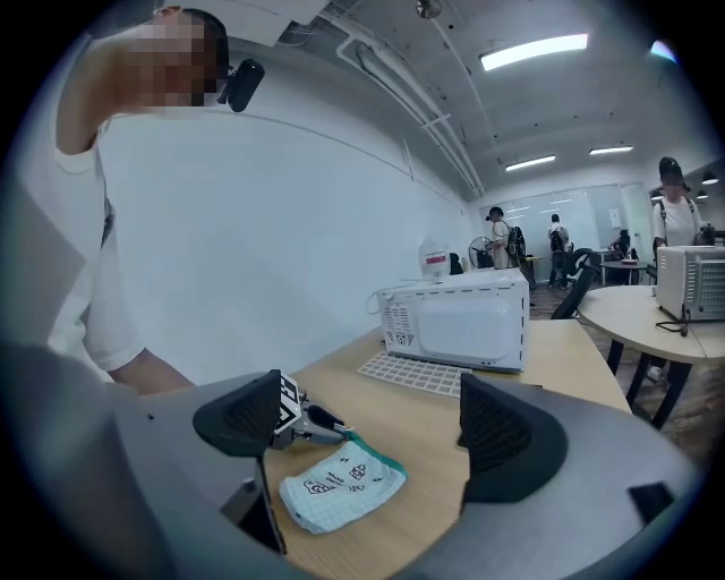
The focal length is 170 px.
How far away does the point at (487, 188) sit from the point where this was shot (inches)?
149.1 inches.
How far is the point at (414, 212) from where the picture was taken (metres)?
1.807 metres.
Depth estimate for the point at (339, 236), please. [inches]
42.0 inches.
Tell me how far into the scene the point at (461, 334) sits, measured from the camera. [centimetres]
41.0 centimetres.
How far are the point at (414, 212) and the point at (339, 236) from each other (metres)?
1.172 metres.
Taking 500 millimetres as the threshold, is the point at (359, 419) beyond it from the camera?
No.
